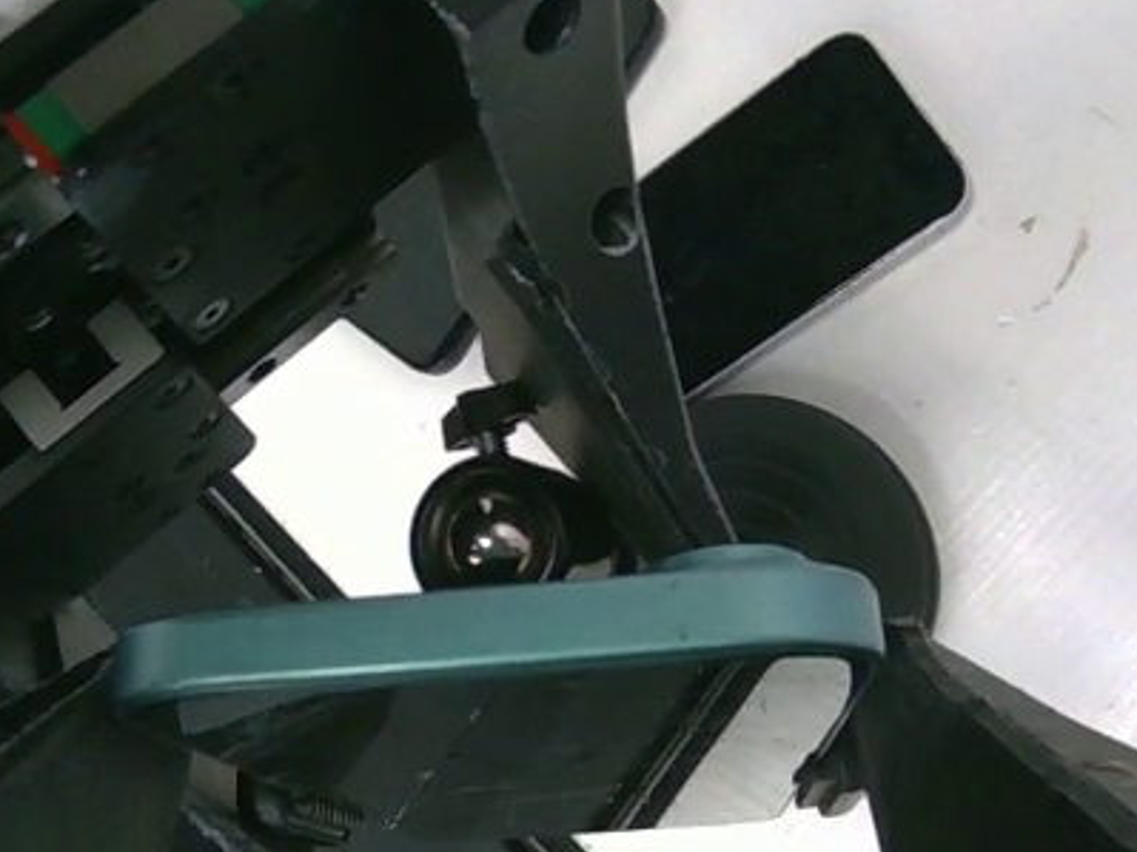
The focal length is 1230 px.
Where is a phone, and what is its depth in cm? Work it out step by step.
Location: (819, 180)
Opposite edges: (716, 125), (837, 298)
Apparent size = √((837 - 716)² + (298 - 125)²) = 211 px
Physical size ≈ 6.8 cm
Distance = focal length × physical size / apparent size = 1230 × 6.8 / 211 = 39.6 cm
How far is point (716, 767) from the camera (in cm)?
15.6
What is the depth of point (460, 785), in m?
0.156
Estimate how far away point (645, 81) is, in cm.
40.7
